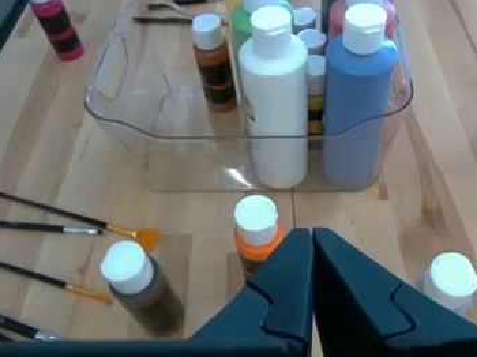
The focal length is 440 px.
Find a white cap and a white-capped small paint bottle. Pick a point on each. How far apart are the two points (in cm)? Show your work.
White cap: at (126, 266), depth ≈ 26.1 cm
White-capped small paint bottle: at (447, 282), depth ≈ 24.4 cm
Difference across the image ≈ 18.5 cm
Depth difference = 26.1 - 24.4 = 1.7 cm
Distance = sqrt(difference across the image^2 + depth difference^2) = sqrt(18.5^2 + 1.7^2) = 18.6 cm
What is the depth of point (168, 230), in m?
0.389
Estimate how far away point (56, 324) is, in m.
0.343
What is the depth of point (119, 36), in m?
0.416
